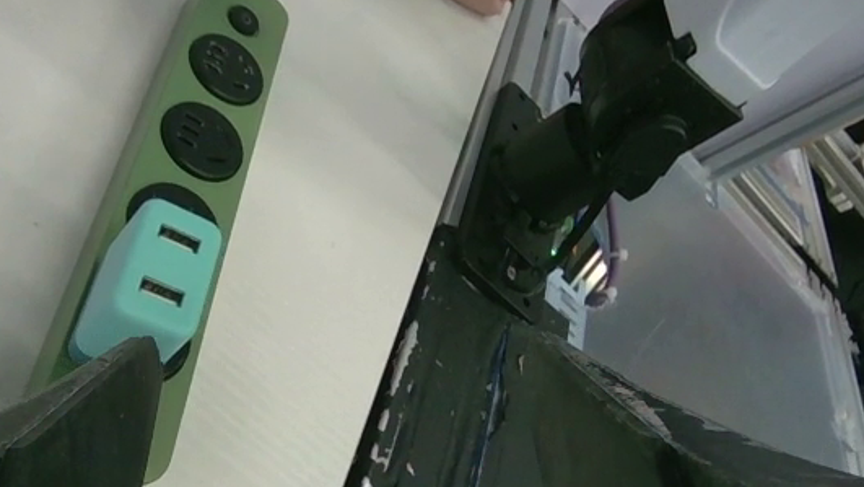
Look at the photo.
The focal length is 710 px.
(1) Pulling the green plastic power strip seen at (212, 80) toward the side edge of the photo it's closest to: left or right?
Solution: Left.
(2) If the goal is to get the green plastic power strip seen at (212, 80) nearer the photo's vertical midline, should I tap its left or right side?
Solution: Left.
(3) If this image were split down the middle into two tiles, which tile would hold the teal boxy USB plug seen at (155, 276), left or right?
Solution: Left.
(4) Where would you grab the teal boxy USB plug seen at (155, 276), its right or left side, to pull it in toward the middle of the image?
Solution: Right.
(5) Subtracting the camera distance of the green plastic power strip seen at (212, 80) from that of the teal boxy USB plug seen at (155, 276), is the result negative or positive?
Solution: Negative.
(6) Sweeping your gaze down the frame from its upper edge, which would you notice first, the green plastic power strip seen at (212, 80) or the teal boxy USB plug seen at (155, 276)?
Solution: The green plastic power strip.
